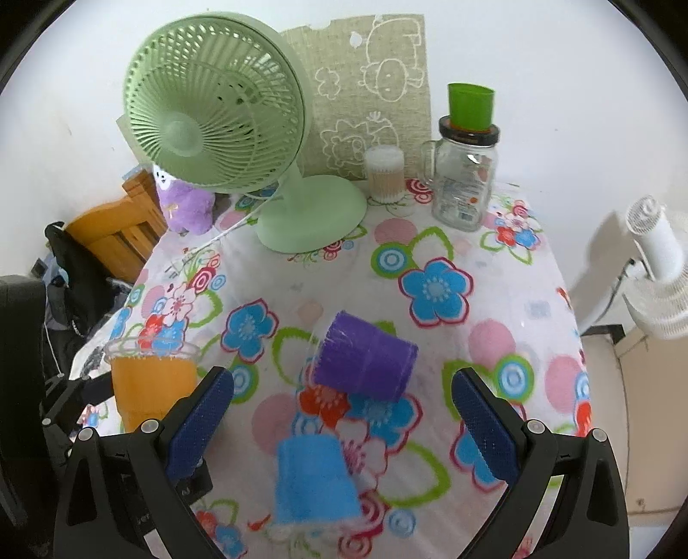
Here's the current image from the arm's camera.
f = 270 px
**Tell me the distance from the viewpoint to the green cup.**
19.5cm

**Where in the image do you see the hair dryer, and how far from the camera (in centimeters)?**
I can't tell, because I don't see any hair dryer.

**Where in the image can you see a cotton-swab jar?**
(384, 173)

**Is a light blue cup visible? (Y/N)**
Y

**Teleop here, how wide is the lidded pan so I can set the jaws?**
I can't spot any lidded pan.

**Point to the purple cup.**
(366, 357)

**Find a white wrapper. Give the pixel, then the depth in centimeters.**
I don't see any white wrapper in this image.

